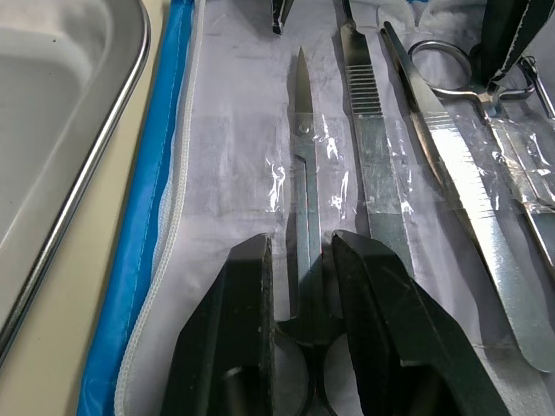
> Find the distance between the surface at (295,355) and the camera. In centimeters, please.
9.2 cm
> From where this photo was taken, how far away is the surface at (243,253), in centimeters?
8.3 cm
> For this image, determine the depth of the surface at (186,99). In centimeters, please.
12.7 cm
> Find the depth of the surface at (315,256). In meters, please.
0.103 m
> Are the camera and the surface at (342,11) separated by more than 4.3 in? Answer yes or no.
Yes
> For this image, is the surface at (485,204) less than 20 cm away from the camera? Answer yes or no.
Yes
